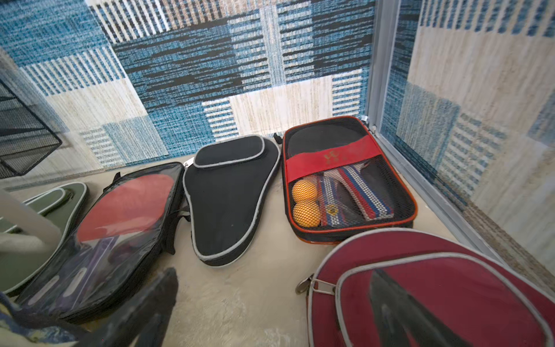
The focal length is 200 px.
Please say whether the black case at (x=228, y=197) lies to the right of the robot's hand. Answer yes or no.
no
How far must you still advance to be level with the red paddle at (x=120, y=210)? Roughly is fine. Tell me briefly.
22 centimeters from the fingertips.
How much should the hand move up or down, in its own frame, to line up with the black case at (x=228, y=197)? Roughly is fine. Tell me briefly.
Go 9 centimeters down.
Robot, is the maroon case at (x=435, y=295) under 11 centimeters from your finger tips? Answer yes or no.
no
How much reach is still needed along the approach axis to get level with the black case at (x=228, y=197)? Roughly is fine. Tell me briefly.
21 centimeters from the fingertips.
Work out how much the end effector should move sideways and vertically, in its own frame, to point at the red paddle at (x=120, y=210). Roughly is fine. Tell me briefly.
You'd move 28 centimeters to the left and 13 centimeters down.
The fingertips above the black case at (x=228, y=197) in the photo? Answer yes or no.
No.
